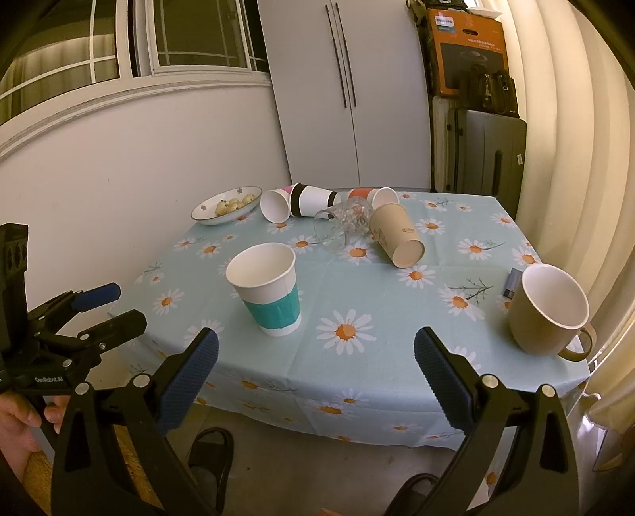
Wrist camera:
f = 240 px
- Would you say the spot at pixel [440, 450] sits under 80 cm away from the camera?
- yes
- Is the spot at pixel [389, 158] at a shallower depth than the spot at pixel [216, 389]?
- no
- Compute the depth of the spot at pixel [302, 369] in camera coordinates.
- 23.8 cm
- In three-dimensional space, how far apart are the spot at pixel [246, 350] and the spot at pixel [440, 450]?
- 53.8 cm
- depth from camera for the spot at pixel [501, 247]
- 33.1 cm
